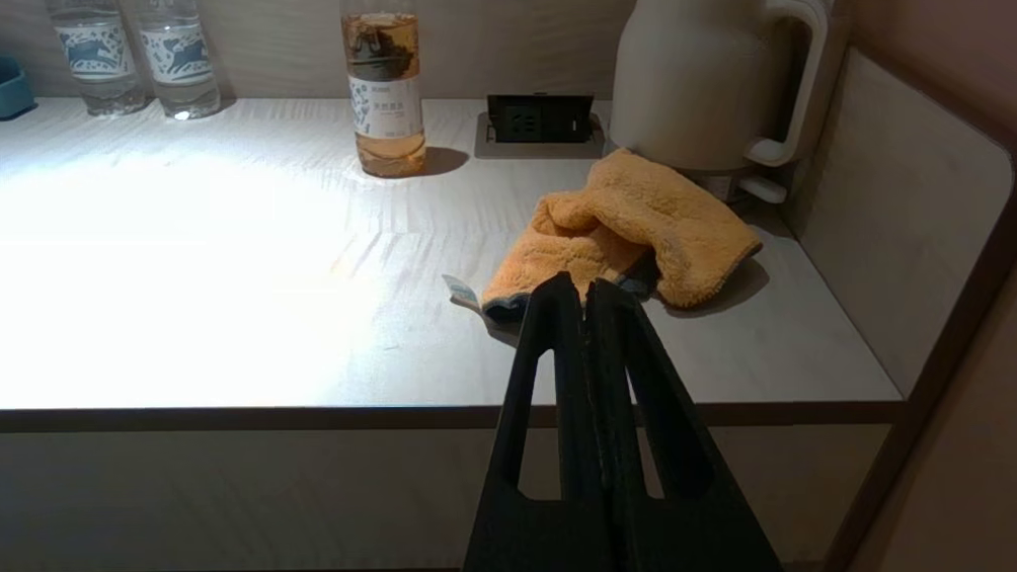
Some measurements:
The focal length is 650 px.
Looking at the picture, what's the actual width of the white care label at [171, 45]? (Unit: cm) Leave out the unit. 5.8
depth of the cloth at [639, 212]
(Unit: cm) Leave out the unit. 44.3
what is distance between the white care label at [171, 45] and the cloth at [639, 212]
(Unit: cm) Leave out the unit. 54.0
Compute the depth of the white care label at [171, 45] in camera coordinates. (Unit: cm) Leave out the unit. 66.3
